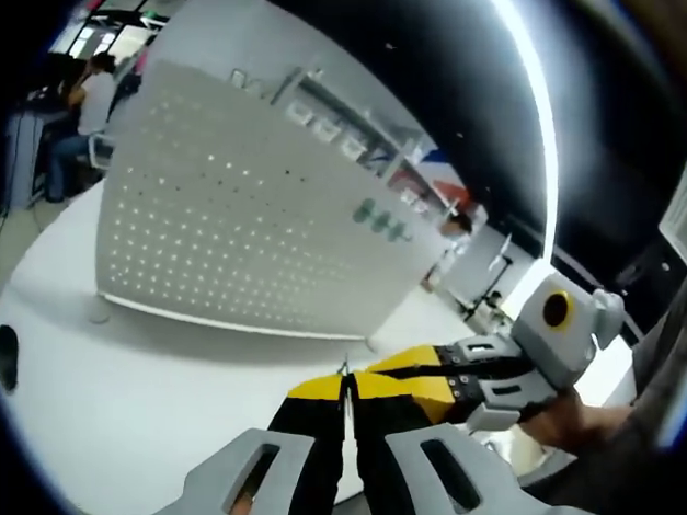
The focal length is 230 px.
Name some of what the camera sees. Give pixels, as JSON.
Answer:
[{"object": "seated person", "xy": [87, 111]}, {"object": "white table", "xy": [123, 423]}]

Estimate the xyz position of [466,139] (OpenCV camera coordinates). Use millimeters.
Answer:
(1857, -1803, 2858)

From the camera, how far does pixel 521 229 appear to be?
4141 mm

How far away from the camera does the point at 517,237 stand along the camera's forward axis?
435.8 centimetres

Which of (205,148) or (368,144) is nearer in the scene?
(205,148)

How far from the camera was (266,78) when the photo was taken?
1.911m

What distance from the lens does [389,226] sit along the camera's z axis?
0.448m

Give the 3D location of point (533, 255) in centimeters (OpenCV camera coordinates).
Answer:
(439.8, -7.2, 408.9)

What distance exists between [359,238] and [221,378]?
1.138 feet

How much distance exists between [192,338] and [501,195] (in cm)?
487.4

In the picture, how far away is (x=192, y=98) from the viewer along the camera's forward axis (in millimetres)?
180

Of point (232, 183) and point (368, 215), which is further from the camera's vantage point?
point (368, 215)

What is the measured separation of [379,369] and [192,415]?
28.8 centimetres

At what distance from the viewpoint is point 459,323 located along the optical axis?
5.281 feet

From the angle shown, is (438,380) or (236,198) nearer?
(438,380)

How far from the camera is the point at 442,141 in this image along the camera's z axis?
10.802 ft

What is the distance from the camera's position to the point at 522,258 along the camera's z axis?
14.062 ft

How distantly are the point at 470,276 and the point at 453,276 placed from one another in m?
0.423
